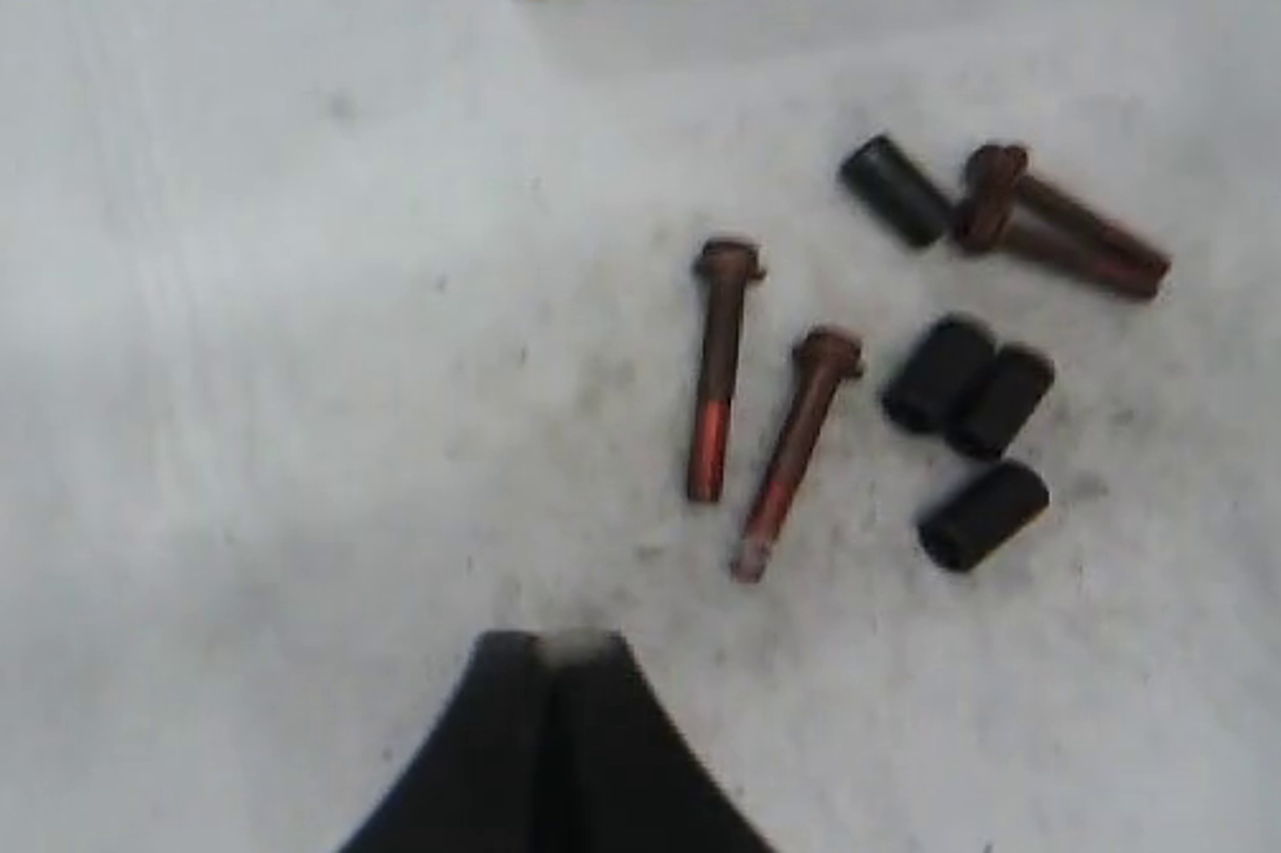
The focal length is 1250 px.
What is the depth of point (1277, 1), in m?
0.455
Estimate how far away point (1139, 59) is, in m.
0.426
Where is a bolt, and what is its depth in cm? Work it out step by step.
Location: (826, 357)
Opposite edges: (774, 548), (838, 328)
Apparent size = √((838 - 774)² + (548 - 328)²) = 229 px
Physical size ≈ 6.4 cm
Distance = focal length · physical size / apparent size = 1250 · 6.4 / 229 = 34.9 cm
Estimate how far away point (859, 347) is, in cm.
34.5
